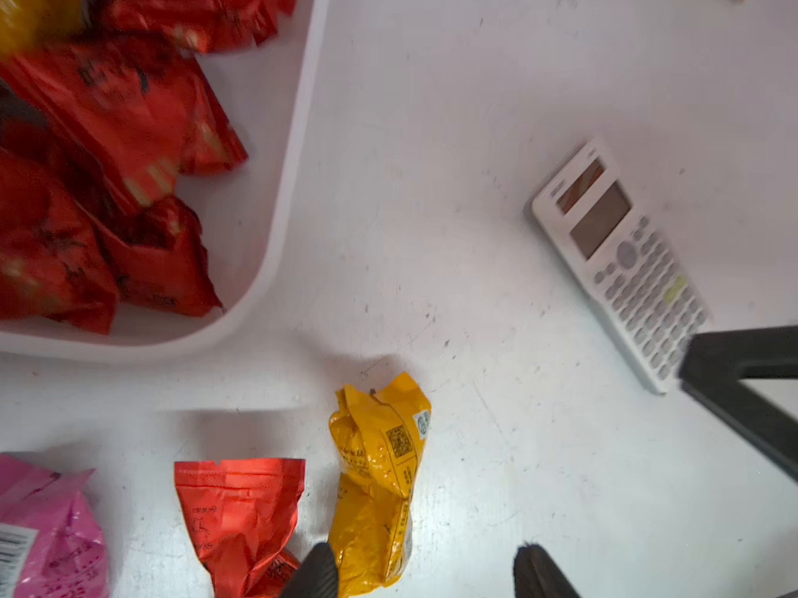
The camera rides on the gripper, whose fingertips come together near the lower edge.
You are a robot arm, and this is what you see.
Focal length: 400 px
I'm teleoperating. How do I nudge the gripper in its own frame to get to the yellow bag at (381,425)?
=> Left: 2.0 cm; down: 2.8 cm; forward: 8.7 cm
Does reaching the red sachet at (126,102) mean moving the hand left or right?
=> Left
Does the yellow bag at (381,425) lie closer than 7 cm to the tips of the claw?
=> No
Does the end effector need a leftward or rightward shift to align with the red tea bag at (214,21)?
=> Left
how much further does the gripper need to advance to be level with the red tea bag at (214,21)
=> Around 15.1 cm
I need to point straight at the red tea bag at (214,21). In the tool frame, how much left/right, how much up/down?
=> Left: 9.1 cm; up: 12.6 cm
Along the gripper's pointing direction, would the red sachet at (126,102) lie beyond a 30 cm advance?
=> No
